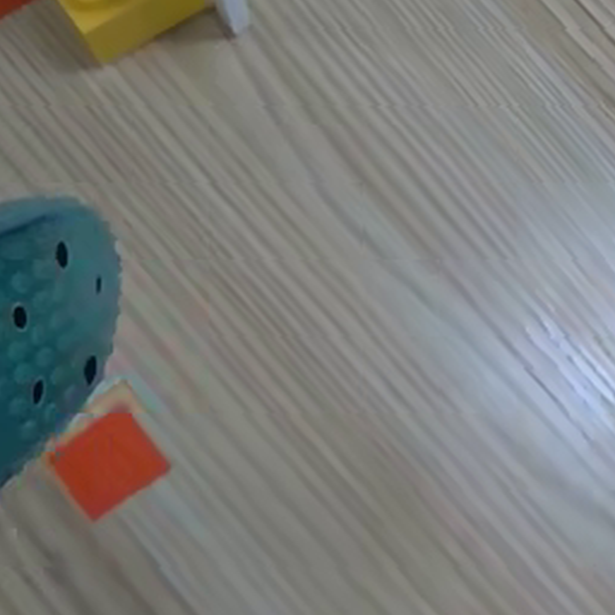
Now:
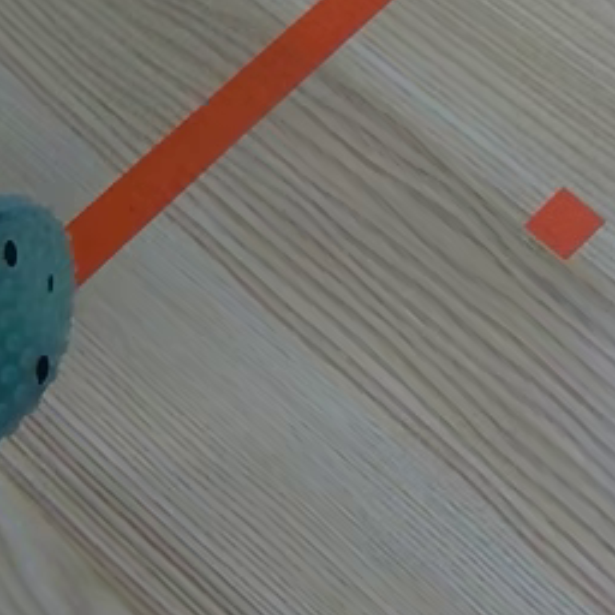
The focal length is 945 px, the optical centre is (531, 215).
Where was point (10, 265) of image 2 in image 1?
on the gripper
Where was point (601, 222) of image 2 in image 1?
[167, 457]
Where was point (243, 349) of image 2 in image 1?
out of view
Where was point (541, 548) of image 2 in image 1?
out of view
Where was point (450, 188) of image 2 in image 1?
out of view
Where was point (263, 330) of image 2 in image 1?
out of view
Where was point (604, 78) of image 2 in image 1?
[235, 230]
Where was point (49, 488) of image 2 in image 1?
out of view
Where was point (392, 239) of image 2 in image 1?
out of view
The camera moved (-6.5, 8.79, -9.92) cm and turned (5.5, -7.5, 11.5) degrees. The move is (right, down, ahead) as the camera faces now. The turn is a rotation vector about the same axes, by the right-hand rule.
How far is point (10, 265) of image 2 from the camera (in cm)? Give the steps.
Same point in image 1: it moves with the camera, so can't triangulate
Depth by eye ≈ 10.1 cm
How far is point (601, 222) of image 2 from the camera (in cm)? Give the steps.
Same point in image 1: (167, 457)
Lens distortion: small
Corrected for the turn = (167, 457) rotated by (-5.5, 7.5, -11.5) degrees = (356, 601)
Parallax in y = 601 - 222 = 379 px
Pixels from centre = 601 - 215 = 386 px
Depth = (focal length * move down - pixels from centre * move ahead) / parallax = (945 * 8.79 - 386 * (-9.92)) / 379 = (8306.55 - (-3829.12)) / 379 = 12135.67 / 379 = 32.0 cm
